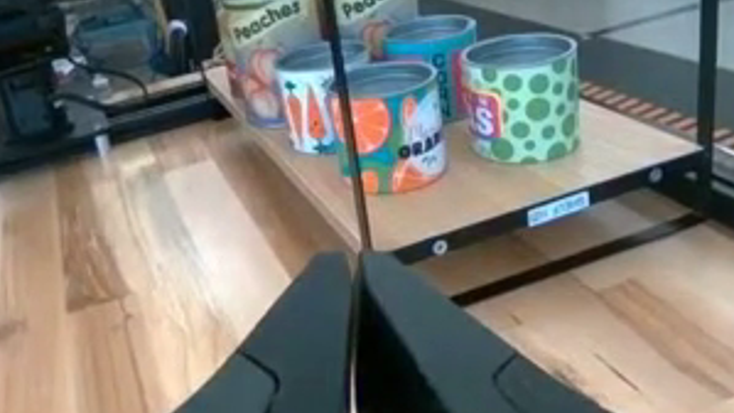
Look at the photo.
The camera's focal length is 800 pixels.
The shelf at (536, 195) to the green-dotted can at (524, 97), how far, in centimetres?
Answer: I get 5.8 centimetres.
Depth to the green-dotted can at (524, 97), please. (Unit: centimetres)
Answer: Depth: 45.1 centimetres.
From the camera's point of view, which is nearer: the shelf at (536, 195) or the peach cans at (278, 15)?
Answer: The shelf, it seems.
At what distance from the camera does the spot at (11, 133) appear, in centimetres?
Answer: That's 70.2 centimetres.
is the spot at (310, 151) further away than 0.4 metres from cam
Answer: Yes.
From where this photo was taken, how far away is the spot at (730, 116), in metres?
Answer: Close to 2.806 metres.
